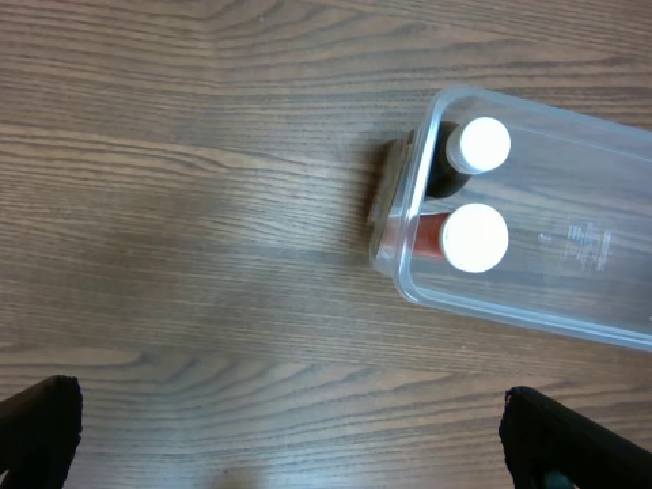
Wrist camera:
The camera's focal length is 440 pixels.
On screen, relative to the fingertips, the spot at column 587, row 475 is lower.
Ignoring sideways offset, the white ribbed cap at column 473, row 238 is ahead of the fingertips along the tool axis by 0.126 m.
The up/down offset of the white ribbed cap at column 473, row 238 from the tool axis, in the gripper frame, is 0.020 m down.
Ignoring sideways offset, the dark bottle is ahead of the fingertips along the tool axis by 0.169 m.
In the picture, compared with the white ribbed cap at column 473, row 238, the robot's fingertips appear lower.
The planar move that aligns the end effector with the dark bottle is 0.100 m right and 0.016 m up.
